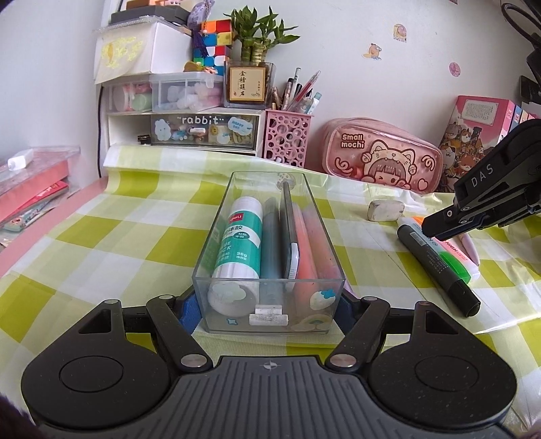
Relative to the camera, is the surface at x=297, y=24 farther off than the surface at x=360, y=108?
no
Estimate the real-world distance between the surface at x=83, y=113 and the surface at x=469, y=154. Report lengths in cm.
75.0
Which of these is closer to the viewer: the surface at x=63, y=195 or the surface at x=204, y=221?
surface at x=204, y=221
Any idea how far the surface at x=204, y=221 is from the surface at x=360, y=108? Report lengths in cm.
35.2
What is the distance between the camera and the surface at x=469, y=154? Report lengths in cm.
32.3
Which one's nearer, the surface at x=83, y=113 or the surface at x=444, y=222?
surface at x=444, y=222
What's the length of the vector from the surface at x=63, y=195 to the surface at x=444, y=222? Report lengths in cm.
63.9
